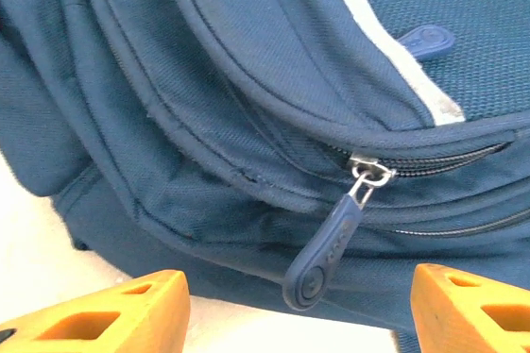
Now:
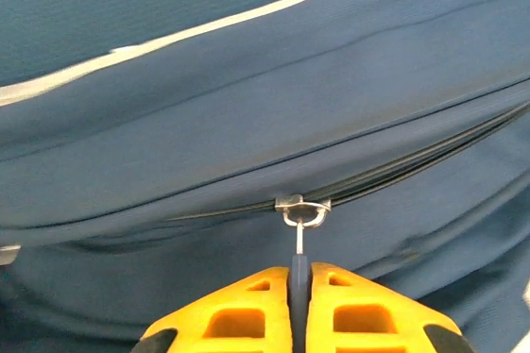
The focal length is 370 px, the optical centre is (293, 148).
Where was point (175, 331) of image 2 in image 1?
on the gripper
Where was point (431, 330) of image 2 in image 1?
on the gripper
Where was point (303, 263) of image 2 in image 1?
moved
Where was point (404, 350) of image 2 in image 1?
on the gripper
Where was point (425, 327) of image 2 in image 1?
on the gripper
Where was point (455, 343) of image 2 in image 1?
on the gripper
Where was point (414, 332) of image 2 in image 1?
on the gripper
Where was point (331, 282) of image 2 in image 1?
on the gripper
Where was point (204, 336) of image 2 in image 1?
on the gripper
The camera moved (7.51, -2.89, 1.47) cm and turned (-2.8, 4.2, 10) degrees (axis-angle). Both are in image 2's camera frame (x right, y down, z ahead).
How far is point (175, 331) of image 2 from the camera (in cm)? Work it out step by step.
In image 1: it moves with the camera, so can't triangulate
Depth ≈ 6.2 cm
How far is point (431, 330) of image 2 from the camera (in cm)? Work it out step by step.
In image 1: it moves with the camera, so can't triangulate
Depth ≈ 6.1 cm
